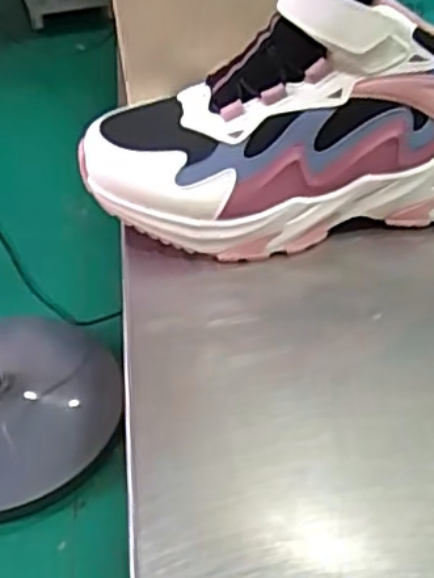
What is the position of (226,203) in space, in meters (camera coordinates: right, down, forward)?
(0.005, -0.045, 0.417)

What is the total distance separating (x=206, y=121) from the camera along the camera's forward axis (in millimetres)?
423

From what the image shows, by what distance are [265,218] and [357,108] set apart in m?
0.074

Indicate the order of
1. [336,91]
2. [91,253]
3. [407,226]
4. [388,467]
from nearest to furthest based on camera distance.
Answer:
[388,467]
[336,91]
[407,226]
[91,253]

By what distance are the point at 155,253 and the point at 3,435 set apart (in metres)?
0.919

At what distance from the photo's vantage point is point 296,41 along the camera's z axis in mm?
393

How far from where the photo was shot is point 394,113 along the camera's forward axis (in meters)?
0.403

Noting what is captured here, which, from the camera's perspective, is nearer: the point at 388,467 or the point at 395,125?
the point at 388,467

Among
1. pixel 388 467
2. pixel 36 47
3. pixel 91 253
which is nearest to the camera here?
pixel 388 467

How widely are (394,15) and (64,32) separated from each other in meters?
2.236

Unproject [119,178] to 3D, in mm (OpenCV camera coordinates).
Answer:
(-51, -58, 421)

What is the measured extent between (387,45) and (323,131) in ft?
0.175

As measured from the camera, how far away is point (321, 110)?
15.93 inches

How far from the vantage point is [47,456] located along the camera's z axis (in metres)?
1.253

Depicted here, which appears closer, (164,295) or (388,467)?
(388,467)

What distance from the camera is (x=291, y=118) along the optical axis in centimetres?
40.8

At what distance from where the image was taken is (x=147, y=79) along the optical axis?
1.582 feet

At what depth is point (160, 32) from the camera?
0.465 metres

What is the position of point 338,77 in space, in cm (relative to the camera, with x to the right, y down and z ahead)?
(6.2, -10.7, 39.6)

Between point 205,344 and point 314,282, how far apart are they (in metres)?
0.093

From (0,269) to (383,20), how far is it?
1.255 metres

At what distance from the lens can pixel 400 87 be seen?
0.398 metres
